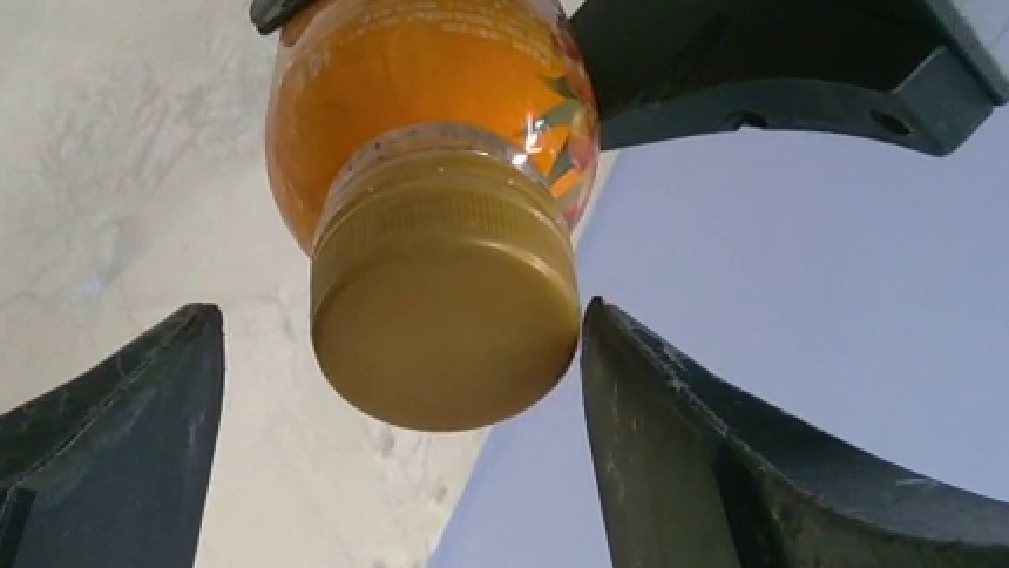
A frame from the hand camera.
Of the gold cap at (x=444, y=280) and the orange bottle at (x=432, y=118), which is smaller once you account for perspective?
The gold cap.
can you tell me if the orange bottle at (x=432, y=118) is down or up from the gold cap at (x=444, y=280) in the picture?
Up.
